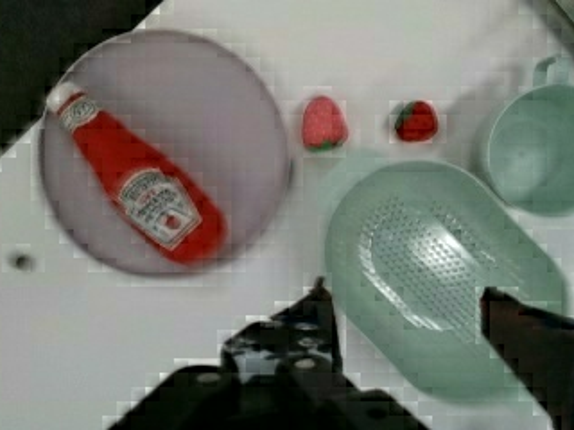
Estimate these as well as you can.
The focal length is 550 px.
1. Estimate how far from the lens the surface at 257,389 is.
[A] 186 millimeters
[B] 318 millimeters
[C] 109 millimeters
[C] 109 millimeters
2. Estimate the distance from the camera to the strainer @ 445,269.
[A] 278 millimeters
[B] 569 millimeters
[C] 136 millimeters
[B] 569 millimeters
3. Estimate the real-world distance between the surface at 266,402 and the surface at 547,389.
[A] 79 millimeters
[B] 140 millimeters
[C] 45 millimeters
[A] 79 millimeters
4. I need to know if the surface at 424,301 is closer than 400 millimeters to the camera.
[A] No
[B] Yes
[A] No
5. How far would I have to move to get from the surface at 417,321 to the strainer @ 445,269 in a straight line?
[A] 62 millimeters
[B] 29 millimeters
[A] 62 millimeters
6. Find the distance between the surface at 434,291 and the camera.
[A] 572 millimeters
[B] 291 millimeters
[A] 572 millimeters
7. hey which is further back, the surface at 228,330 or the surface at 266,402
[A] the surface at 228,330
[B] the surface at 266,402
[A] the surface at 228,330
